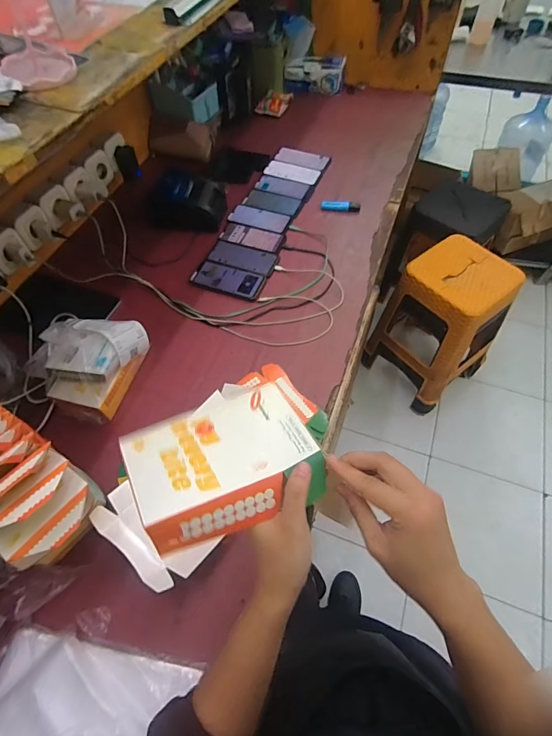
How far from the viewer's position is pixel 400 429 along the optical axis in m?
1.688

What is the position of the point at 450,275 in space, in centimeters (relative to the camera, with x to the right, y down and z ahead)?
(57.5, -30.5, 122.9)

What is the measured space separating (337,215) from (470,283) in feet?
1.698

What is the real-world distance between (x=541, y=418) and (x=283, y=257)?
1.302 meters

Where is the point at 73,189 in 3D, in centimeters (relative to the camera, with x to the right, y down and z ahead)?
(-50.8, -44.8, 93.3)

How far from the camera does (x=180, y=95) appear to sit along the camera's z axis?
110.4 centimetres

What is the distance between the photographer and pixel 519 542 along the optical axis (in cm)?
142.5

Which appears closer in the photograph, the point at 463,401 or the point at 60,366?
the point at 60,366

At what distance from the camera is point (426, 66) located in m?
1.326

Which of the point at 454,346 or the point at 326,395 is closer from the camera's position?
the point at 326,395

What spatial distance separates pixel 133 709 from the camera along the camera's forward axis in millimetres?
481

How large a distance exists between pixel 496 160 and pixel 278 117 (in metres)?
1.396

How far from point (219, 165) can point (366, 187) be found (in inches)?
18.91

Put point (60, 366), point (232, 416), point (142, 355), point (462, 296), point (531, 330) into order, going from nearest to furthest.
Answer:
point (232, 416)
point (60, 366)
point (142, 355)
point (462, 296)
point (531, 330)

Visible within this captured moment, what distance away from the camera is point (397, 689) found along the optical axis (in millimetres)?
382

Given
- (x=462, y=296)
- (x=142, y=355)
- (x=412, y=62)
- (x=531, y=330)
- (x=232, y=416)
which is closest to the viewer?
(x=232, y=416)

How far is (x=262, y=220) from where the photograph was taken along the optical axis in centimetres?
101.1

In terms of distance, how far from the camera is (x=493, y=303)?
115.4cm

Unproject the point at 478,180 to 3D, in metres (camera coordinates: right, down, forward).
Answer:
(1.104, -1.021, 2.032)

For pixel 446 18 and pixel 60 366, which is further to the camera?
pixel 446 18

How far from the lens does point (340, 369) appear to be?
0.753 m

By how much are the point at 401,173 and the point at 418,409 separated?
95.4 cm

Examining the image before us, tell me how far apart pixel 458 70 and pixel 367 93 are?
53.0 cm
